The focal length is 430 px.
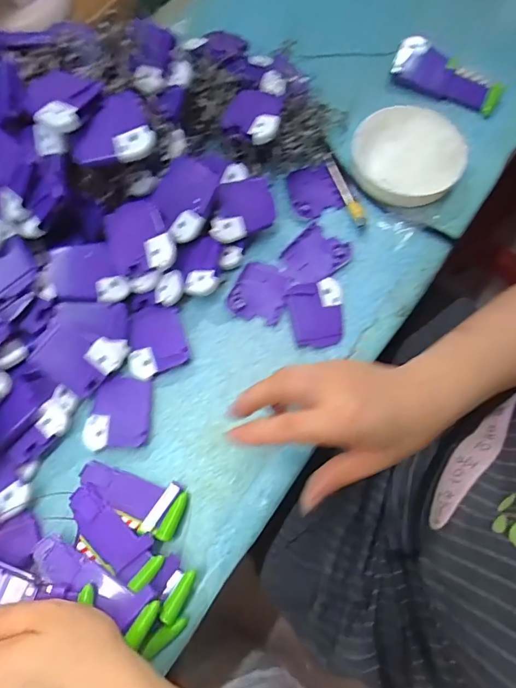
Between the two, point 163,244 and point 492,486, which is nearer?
point 492,486

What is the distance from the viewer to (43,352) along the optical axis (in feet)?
1.15

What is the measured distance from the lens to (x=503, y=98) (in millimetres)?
470

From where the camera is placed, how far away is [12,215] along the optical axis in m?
0.33

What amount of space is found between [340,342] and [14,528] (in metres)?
0.31

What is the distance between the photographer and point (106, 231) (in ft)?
1.23

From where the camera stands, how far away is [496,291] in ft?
3.79

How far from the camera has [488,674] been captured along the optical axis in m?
0.24

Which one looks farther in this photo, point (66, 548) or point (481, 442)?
point (481, 442)

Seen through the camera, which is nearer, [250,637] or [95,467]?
[95,467]

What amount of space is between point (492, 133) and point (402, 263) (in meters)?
0.18

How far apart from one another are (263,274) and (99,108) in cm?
19.2

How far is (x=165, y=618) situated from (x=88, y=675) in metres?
0.07

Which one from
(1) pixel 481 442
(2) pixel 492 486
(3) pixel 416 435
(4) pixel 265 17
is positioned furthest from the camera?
(4) pixel 265 17

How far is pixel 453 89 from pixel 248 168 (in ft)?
0.81

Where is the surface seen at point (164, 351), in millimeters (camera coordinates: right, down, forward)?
(-83, 7, 380)

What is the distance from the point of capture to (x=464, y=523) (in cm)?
30.6

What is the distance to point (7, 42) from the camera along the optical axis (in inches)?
14.19

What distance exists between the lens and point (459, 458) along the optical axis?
0.35m

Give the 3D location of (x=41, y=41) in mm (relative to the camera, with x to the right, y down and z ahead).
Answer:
(-179, -251, 354)

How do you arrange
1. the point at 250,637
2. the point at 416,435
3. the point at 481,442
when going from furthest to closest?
the point at 250,637
the point at 481,442
the point at 416,435

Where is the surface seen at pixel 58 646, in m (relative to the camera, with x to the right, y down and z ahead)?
(-0.119, 0.180, 0.254)

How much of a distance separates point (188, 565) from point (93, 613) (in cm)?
7.8
